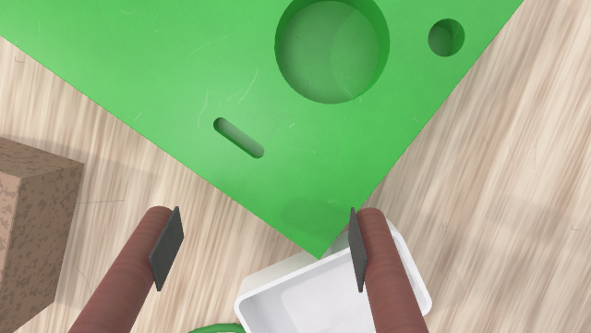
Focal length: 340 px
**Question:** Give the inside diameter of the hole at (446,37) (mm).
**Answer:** 16 millimeters.

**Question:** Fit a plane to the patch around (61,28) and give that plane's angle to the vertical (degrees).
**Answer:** 90°.

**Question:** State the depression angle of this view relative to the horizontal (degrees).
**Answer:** 81°.

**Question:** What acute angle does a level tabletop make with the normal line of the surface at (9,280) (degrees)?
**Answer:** 0°.

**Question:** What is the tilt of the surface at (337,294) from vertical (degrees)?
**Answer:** 90°.

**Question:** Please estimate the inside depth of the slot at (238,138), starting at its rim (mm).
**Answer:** 8 millimeters.

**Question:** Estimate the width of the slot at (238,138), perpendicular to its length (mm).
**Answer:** 7 millimeters.

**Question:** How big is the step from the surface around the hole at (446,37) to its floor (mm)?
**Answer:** 13 millimeters.

